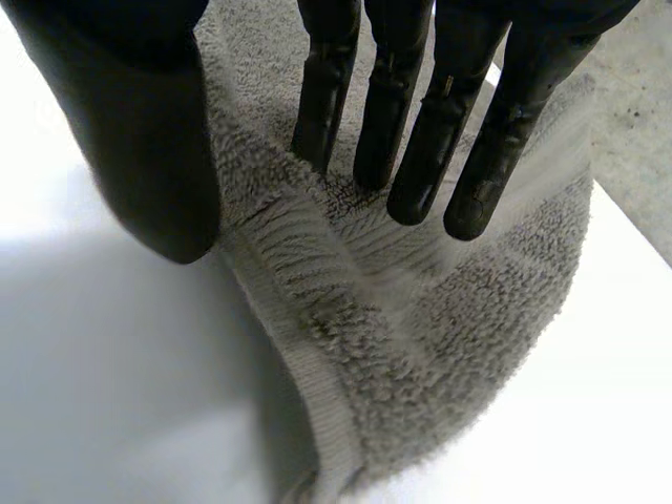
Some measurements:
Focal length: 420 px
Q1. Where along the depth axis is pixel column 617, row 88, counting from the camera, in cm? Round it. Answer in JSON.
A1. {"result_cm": 49}

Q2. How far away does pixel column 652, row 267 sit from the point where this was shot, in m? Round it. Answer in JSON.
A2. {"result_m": 0.44}

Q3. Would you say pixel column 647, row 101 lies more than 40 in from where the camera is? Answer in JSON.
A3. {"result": false}

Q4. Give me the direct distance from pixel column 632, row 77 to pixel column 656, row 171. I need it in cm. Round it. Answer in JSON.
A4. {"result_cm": 11}

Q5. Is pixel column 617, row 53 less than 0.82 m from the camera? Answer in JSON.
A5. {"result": true}

